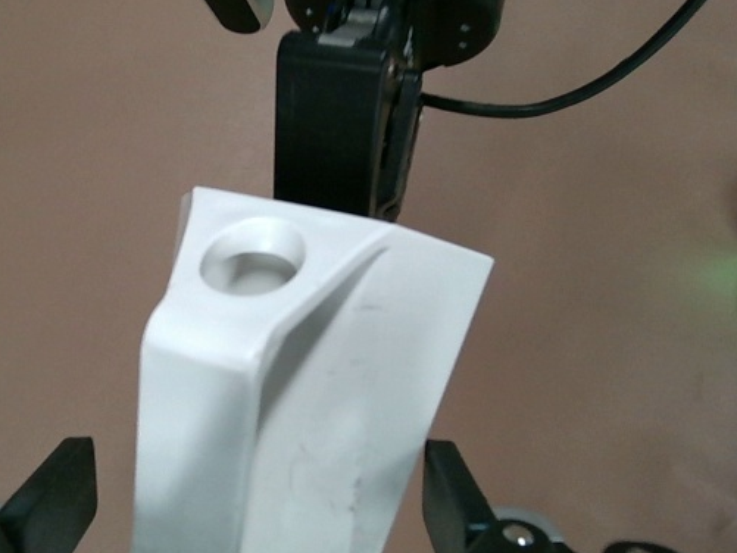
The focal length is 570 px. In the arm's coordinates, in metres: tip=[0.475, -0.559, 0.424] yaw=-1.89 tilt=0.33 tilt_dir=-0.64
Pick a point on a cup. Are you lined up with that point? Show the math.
Cup: at (305, 415)
Spot straight below the gripper: (258, 474)
Offset right in the picture: about 0.011 m
Offset up in the picture: about 0.017 m
Picture right, in the arm's axes = (cos(yaw), sin(yaw)) = (cos(-1.89), sin(-1.89)) = (-0.314, -0.949)
Picture up, in the arm's axes = (-sin(yaw), cos(yaw)) = (0.949, -0.314)
Move = offset right * picture right + offset up * picture up = 0.011 * (-0.314, -0.949) + 0.017 * (0.949, -0.314) = (0.013, -0.016) m
Target = tip + move = (0.475, -0.559) + (0.013, -0.016) = (0.488, -0.575) m
Length of the move = sqrt(0.013^2 + (-0.016)^2) = 0.021 m
Lined up (within 0.02 m)? 0.021 >= 0.02, so no
